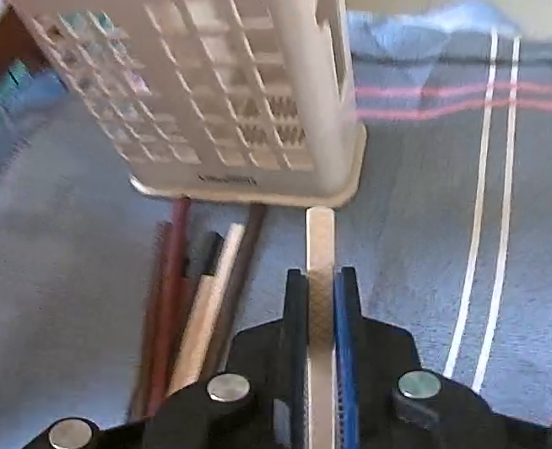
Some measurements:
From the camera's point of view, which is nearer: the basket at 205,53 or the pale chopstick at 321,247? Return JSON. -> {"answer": "pale chopstick"}
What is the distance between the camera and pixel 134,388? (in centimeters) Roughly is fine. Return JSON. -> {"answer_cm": 23}
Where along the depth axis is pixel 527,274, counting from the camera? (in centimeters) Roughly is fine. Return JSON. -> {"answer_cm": 21}
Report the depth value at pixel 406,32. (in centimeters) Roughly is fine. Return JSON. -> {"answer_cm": 31}
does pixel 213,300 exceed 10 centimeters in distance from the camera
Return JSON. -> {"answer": true}
